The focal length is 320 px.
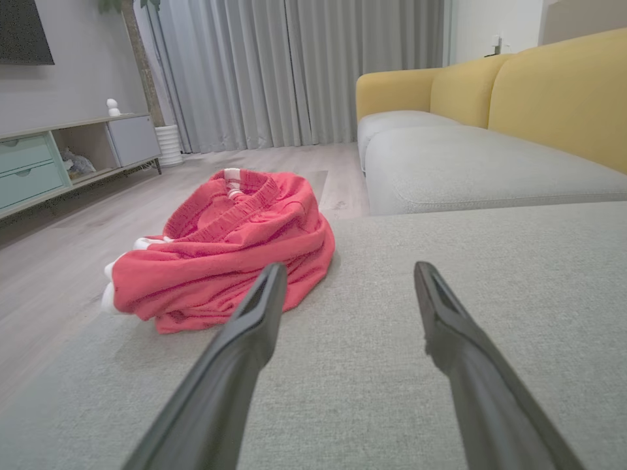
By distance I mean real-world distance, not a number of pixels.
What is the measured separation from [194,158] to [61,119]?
1269mm

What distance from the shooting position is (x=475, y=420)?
5.7 centimetres

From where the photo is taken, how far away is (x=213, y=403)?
63 millimetres

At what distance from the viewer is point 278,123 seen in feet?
12.286

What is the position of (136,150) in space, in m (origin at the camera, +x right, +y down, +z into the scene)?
(-1.357, -0.653, 2.633)

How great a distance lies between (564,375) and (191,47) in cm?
418.7

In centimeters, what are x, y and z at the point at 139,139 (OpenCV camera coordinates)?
(-134.5, -74.4, 264.9)

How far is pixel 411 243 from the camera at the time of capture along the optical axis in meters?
0.360

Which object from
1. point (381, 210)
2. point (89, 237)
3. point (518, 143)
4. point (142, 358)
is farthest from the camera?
point (89, 237)

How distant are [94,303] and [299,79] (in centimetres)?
315.7

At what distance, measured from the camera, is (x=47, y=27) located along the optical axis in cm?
230.4

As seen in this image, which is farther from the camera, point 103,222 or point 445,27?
point 445,27

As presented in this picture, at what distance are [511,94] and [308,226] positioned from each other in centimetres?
139.3

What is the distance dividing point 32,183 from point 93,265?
2.734ft

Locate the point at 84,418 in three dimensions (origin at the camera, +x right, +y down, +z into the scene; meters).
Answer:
(-0.156, 0.125, 0.223)

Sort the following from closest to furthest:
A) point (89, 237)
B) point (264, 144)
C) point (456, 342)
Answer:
1. point (456, 342)
2. point (89, 237)
3. point (264, 144)

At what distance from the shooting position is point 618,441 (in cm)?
14.2

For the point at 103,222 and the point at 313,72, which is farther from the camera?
the point at 313,72

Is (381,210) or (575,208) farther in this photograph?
(381,210)

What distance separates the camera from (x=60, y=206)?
2.297m

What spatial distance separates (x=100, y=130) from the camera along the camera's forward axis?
236.9 cm

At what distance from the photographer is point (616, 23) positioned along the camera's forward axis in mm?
1036

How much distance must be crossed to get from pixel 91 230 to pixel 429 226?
1.889 metres
